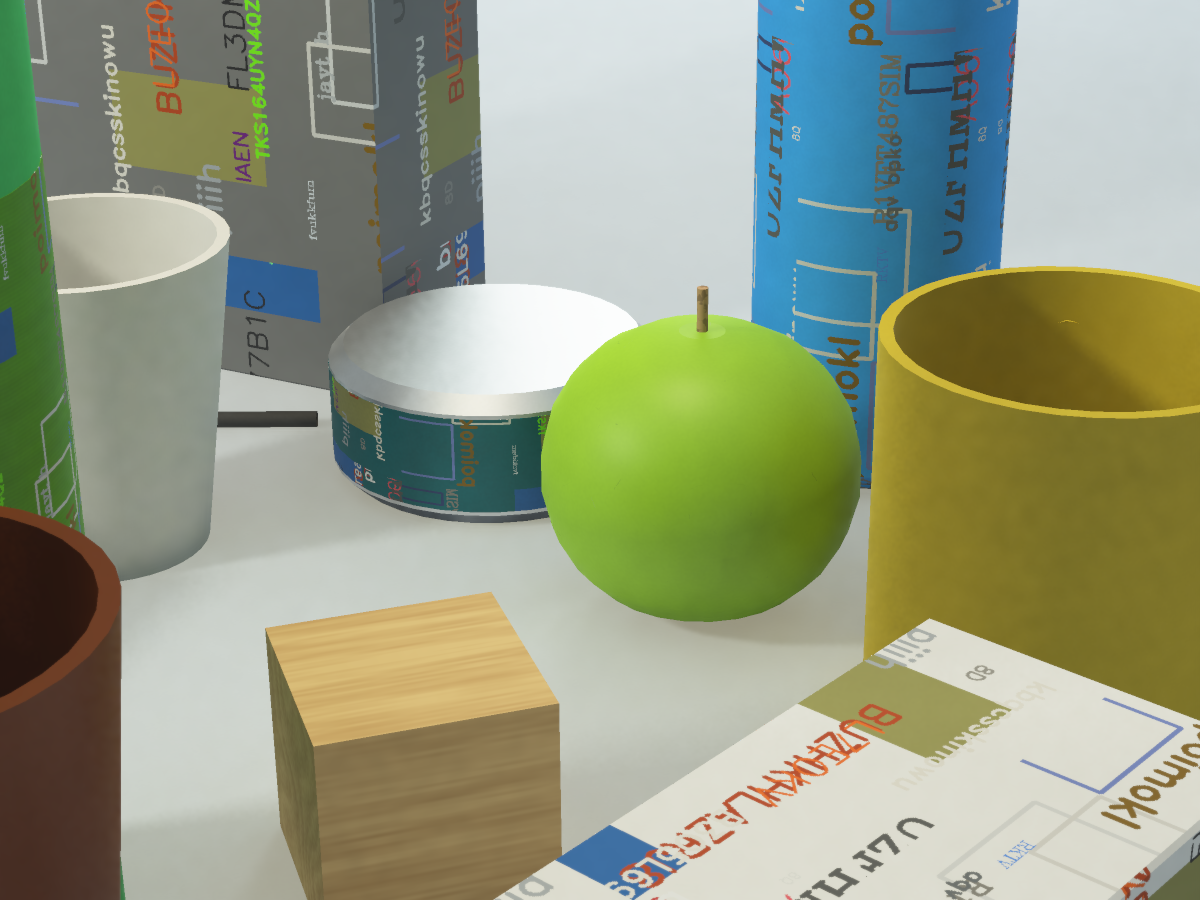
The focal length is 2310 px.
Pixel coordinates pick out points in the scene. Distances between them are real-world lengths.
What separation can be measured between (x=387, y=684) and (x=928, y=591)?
11.6cm

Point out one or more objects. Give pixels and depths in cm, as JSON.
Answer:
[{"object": "cup", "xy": [142, 368], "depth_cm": 52.5}, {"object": "can", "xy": [460, 395], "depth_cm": 56.4}]

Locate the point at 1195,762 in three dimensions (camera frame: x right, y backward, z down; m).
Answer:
(0.088, -0.343, 0.046)

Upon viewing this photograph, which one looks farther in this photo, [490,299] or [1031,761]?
[490,299]

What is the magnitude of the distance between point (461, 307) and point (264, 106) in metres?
0.078

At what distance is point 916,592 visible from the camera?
469mm

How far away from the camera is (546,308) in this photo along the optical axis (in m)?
0.616

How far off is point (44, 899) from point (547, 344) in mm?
312

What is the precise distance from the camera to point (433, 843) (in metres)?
0.416

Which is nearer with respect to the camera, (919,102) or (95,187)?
(919,102)

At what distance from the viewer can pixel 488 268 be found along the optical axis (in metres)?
0.746

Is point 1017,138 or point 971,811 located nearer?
point 971,811

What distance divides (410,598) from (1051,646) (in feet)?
0.524

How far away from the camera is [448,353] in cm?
58.7

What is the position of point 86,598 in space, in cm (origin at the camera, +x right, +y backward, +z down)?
(-7.1, -31.8, 2.0)

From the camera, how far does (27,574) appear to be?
329 millimetres

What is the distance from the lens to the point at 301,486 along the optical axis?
0.598 meters

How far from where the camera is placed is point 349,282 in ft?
2.089
